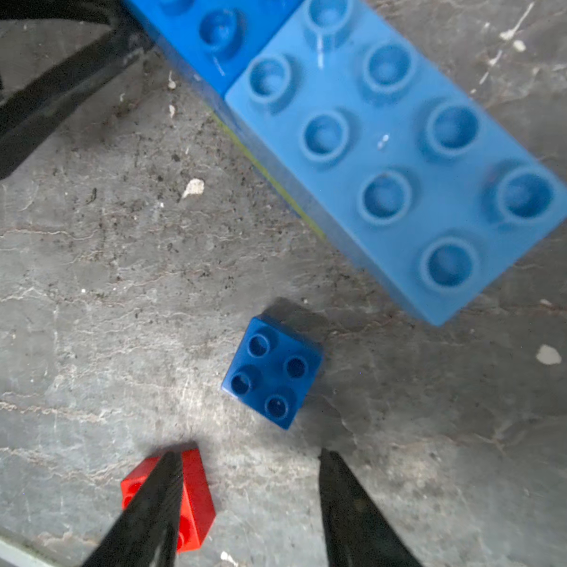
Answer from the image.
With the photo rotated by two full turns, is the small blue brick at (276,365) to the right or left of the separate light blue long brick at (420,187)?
Left
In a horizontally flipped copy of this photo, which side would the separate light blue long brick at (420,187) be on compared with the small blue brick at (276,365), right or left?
Left
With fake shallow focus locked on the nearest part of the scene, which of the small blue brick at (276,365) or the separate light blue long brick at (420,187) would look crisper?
The separate light blue long brick
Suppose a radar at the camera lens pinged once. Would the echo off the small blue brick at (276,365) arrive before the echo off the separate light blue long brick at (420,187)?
No
